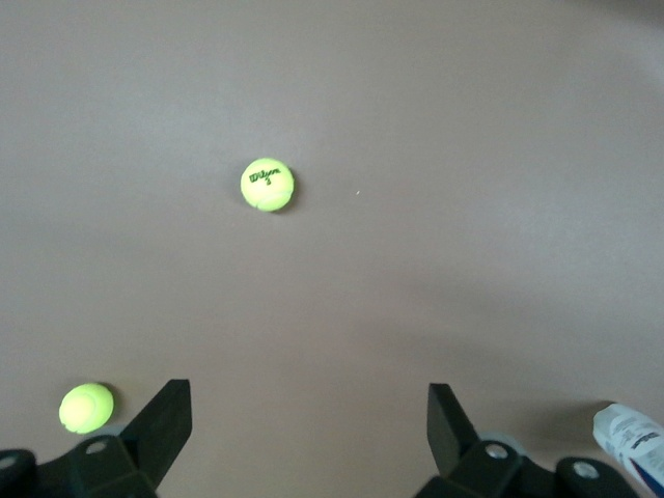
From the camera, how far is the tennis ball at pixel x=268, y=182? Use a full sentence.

The z-distance from the camera to the tennis ball at pixel x=268, y=182 is 50.6 cm.

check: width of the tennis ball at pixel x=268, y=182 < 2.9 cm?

no

